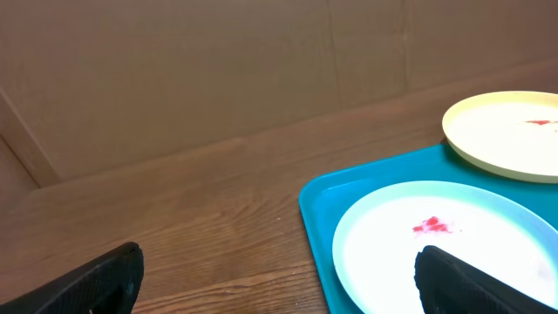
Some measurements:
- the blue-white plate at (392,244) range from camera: 282 millimeters
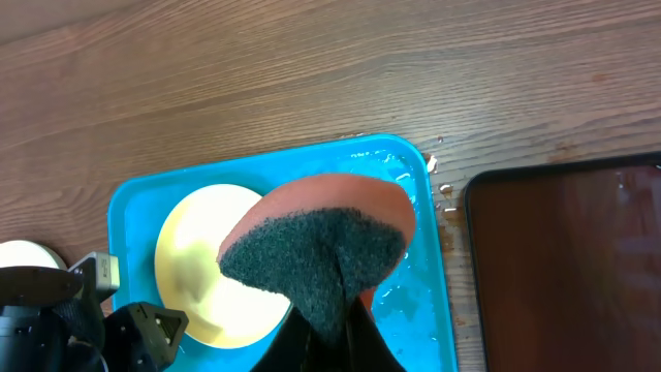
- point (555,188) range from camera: 318 millimeters
